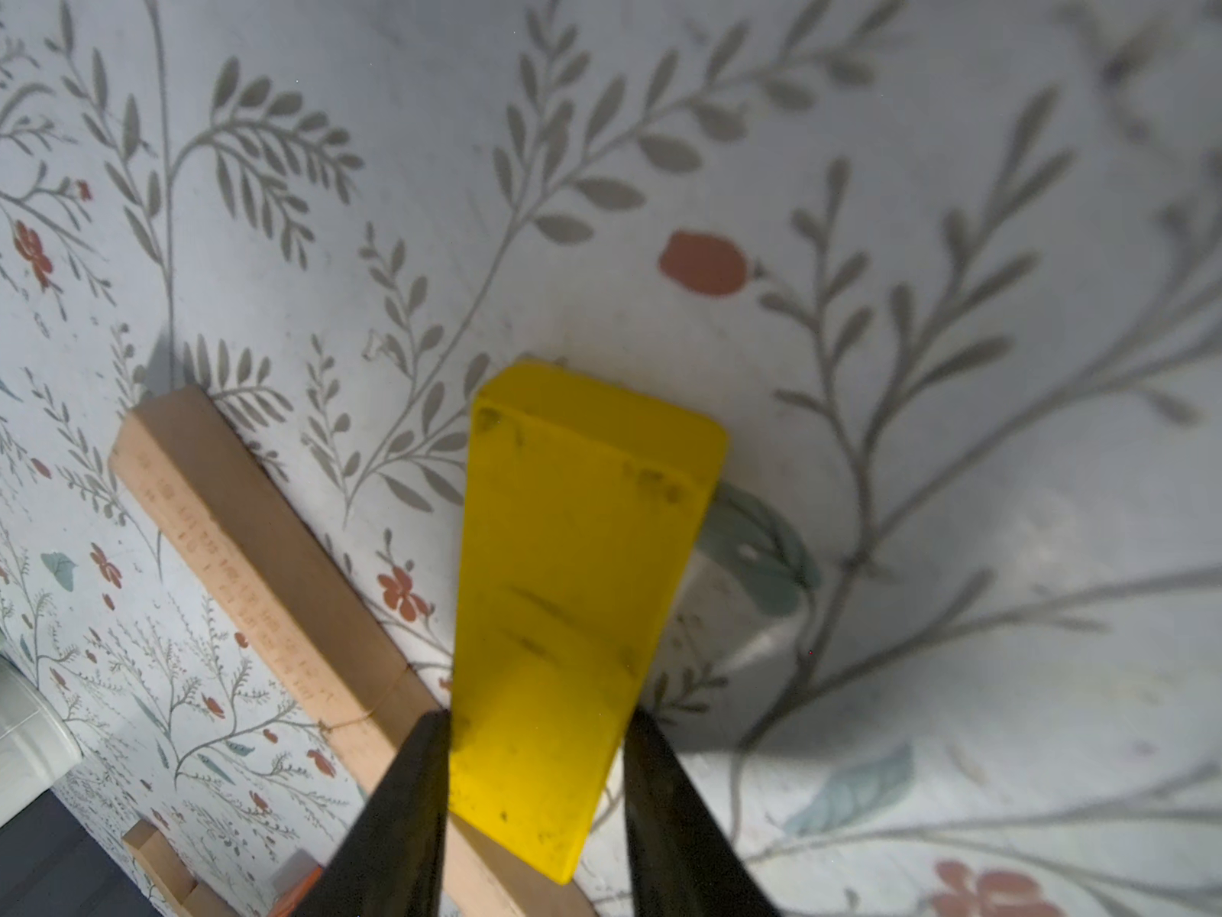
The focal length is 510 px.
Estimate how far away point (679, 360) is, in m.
0.064
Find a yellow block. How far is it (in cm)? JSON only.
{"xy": [565, 628], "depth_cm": 7.4}
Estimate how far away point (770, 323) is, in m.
0.058
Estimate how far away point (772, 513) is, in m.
0.067
